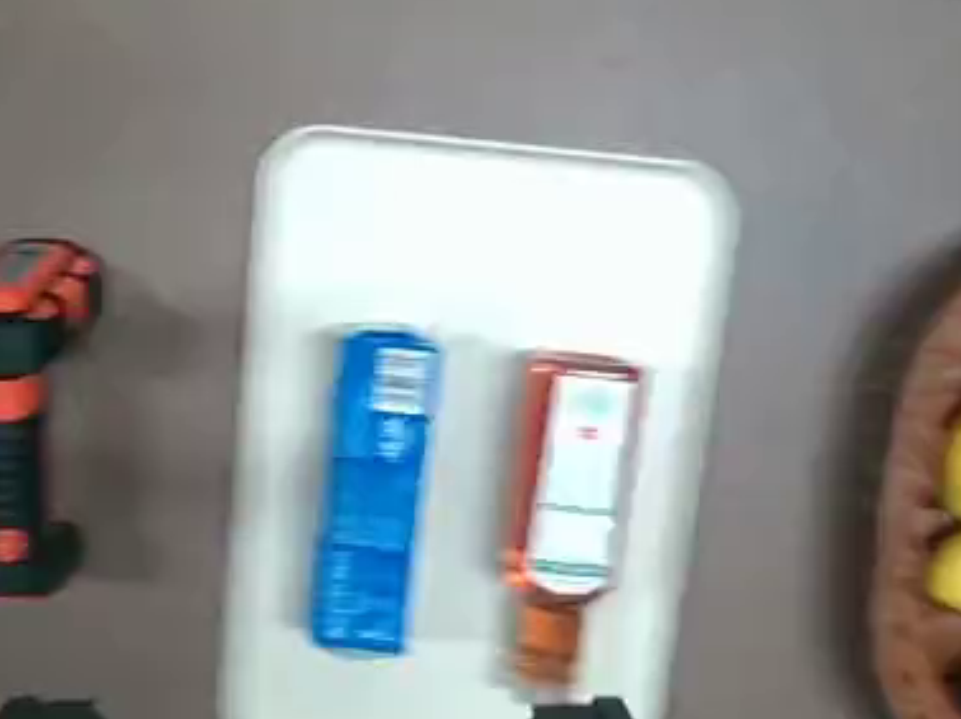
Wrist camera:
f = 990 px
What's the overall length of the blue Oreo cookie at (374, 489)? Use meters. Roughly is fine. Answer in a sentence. The span of the blue Oreo cookie at (374, 489) along its longest direction is 0.18 meters.
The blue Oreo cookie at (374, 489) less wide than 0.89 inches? no
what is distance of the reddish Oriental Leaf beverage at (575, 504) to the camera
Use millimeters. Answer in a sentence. The reddish Oriental Leaf beverage at (575, 504) is at a depth of 524 millimeters.
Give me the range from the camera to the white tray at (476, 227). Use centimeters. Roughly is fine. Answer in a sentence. The white tray at (476, 227) is at a depth of 56 centimeters.
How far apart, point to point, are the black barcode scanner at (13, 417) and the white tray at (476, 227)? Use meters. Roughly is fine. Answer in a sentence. The estimated distance from the white tray at (476, 227) to the black barcode scanner at (13, 417) is 0.27 meters.
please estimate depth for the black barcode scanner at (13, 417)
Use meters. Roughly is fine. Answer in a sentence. The distance from the camera to the black barcode scanner at (13, 417) is 0.50 meters.
